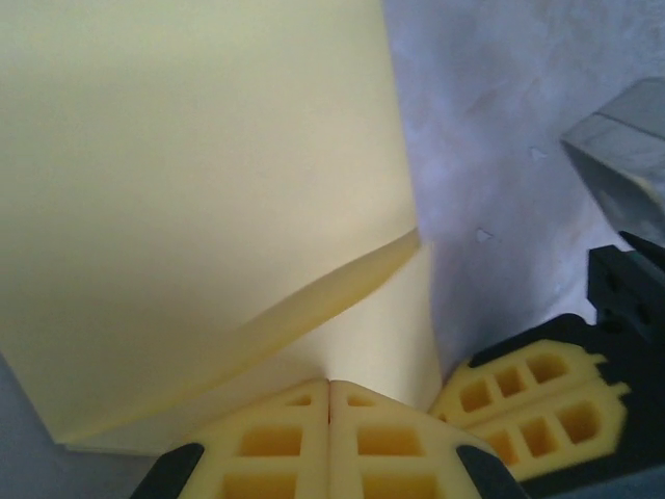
<question>Check which of the spot at <413, 309> and the spot at <629, 134> is farther from the camera.</question>
<answer>the spot at <413, 309></answer>
<question>Now determine: the spot at <403, 103> or the spot at <177, 458>, which is farther from the camera?</question>
<answer>the spot at <403, 103></answer>
<question>how far is it the spot at <413, 309> to the spot at <82, 169>
Measure in centimetres.</question>
<answer>9.6 cm</answer>
<question>Depth reading at the spot at <82, 169>? Measure in centimetres.</question>
<answer>6.7 cm</answer>
